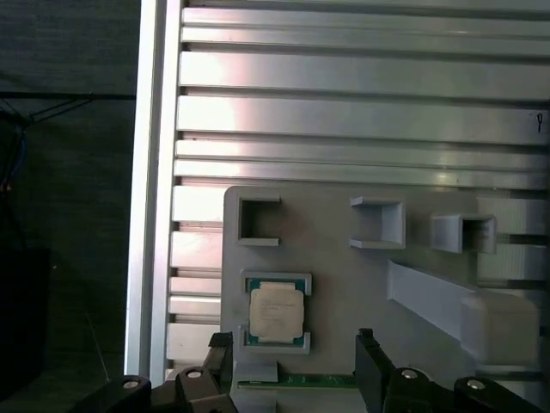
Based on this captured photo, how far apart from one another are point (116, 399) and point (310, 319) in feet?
0.705

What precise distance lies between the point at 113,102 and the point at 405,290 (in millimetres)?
1196

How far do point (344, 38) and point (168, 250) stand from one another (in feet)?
0.801

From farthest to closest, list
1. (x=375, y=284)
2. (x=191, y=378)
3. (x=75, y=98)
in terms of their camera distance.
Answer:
(x=75, y=98) > (x=375, y=284) > (x=191, y=378)

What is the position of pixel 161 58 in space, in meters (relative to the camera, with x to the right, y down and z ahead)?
(-0.101, -0.136, 0.304)

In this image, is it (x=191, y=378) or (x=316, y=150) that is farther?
(x=316, y=150)

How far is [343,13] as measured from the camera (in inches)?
11.92

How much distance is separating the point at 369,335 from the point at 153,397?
8.9 centimetres

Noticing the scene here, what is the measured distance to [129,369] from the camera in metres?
0.292

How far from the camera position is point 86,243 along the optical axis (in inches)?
45.11

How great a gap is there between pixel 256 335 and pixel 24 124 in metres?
1.151

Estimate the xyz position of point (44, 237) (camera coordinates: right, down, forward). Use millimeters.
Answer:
(-779, 94, 1147)

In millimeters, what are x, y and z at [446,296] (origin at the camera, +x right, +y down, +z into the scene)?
(100, 50, 196)

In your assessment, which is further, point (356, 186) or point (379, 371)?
point (356, 186)

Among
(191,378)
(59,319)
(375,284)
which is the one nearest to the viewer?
(191,378)

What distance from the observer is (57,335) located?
1130mm

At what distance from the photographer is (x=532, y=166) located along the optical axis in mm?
298

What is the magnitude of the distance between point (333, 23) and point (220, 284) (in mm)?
252

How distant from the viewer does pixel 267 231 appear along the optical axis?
29.1 centimetres

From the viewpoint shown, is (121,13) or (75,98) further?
(121,13)

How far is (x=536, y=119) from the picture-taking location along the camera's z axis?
299 mm

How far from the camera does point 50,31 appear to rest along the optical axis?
1.186 metres

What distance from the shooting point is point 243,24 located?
0.304 meters
